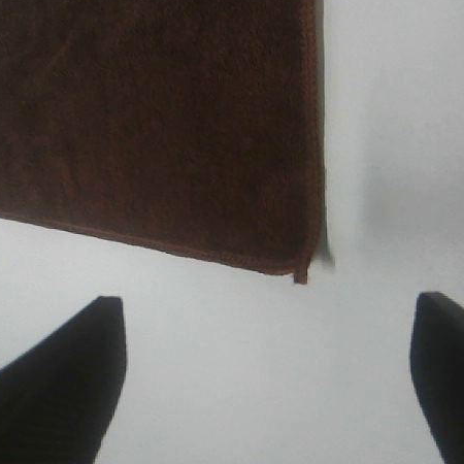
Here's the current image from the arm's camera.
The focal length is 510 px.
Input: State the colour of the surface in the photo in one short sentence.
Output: The surface is a pale greyish white.
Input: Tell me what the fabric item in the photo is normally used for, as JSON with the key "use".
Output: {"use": "wiping or drying things"}
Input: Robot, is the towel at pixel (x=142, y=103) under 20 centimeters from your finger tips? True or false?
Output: True.
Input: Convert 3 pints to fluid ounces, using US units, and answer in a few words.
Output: 48 US fluid ounces
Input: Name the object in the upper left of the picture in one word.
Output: Towel
